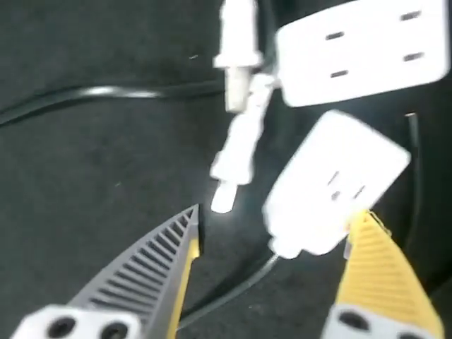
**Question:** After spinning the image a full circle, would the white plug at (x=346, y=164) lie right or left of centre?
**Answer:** right

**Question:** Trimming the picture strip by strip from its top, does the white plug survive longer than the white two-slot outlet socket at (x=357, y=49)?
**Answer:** yes

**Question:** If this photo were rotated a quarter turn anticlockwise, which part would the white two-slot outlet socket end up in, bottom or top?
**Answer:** top

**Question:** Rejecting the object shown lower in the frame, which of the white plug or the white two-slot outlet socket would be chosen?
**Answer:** the white two-slot outlet socket

